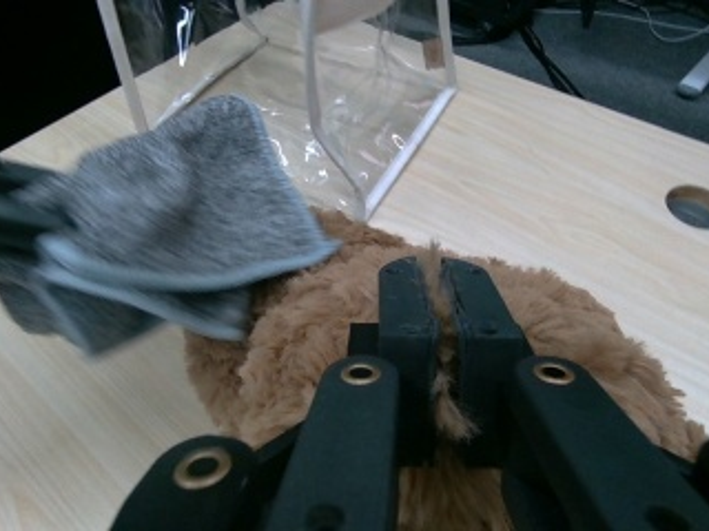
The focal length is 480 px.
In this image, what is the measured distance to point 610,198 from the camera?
37.8 cm

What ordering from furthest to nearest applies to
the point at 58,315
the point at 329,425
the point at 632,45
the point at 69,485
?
the point at 632,45
the point at 69,485
the point at 58,315
the point at 329,425

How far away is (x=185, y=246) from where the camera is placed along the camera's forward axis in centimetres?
18.9

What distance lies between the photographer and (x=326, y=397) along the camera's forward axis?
6.7 cm

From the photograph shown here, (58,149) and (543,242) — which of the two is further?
(58,149)

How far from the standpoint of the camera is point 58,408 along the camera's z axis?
31.2 cm

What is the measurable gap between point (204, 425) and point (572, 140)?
0.380 m

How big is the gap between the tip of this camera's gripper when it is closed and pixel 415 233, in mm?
266

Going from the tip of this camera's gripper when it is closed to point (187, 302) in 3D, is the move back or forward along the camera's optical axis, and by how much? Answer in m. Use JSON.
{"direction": "forward", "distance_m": 0.072}

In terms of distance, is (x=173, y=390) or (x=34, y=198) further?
(x=173, y=390)

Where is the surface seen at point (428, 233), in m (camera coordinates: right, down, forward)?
(0.058, -0.025, 0.373)

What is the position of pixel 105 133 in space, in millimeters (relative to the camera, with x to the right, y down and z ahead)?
(-241, -128, 483)

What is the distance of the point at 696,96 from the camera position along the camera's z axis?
1419 mm

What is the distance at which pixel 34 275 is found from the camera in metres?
0.180

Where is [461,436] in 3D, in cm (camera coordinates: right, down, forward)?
(1.8, 2.9, 7.9)

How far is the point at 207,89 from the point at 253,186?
35.4 cm

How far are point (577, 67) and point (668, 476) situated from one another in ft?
5.965

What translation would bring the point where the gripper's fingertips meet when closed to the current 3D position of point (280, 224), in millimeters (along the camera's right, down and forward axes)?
(-47, -23, 91)

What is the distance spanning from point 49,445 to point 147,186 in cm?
20.2

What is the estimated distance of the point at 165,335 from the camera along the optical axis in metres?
0.338

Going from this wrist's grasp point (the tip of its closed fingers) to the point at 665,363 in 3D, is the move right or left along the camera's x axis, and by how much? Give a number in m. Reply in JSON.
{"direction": "right", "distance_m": 0.181}

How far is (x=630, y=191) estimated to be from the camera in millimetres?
380

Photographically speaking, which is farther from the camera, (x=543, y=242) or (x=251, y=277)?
(x=543, y=242)

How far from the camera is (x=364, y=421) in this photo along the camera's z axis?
6.1 centimetres

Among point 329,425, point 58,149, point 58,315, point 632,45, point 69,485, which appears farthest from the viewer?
point 632,45

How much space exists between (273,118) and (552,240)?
0.288 metres

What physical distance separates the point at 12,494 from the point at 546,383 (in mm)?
327
